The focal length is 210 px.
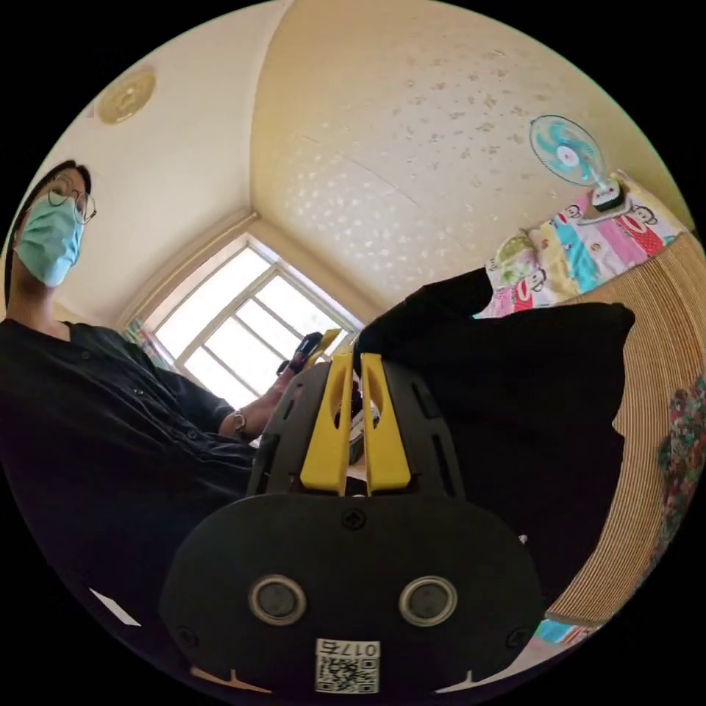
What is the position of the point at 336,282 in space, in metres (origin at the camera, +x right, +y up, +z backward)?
(-0.202, 1.000, -2.527)

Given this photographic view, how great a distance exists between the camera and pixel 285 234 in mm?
2394

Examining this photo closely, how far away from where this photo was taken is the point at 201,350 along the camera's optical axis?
2.126 meters

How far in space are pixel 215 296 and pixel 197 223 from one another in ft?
3.275

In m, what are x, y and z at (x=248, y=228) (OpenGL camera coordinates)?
(-1.434, 1.826, -2.292)

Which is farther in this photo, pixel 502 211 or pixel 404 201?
pixel 404 201

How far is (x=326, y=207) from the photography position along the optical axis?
5.678 feet

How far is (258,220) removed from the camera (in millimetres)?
2346

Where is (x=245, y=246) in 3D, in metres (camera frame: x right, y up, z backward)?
(-1.547, 1.662, -2.510)

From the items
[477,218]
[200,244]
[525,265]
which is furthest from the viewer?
[200,244]

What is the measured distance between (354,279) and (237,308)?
1.541 meters

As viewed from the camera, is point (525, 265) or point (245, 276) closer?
point (525, 265)

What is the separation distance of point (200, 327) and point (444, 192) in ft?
9.503

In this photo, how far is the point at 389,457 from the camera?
0.066m

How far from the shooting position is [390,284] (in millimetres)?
2169

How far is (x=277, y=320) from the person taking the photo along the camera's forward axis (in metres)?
2.468

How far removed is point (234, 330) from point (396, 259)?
6.647ft

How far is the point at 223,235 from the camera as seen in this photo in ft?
6.938

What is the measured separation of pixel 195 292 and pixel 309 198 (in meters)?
1.906

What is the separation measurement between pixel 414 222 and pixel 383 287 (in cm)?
91.3

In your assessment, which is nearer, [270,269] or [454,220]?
[454,220]

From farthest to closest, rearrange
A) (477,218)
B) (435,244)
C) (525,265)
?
1. (435,244)
2. (477,218)
3. (525,265)

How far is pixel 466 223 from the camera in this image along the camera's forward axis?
1.166 meters
